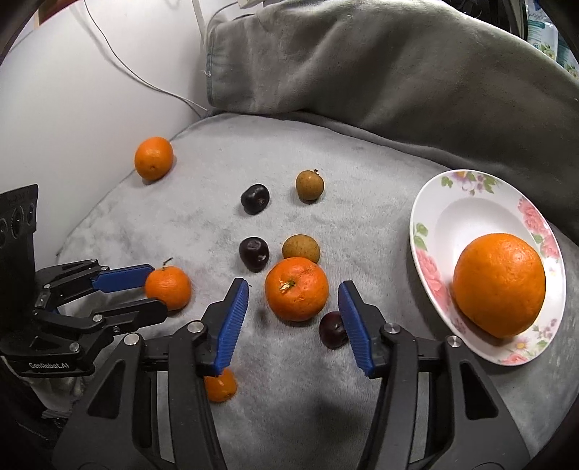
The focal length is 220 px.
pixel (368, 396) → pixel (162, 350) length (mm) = 113
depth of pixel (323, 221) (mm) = 190
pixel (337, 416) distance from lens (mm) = 93
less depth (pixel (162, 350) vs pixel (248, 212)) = pixel (162, 350)
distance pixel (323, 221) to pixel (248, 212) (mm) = 72
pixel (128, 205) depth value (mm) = 254
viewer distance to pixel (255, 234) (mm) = 192
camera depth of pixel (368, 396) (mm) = 98
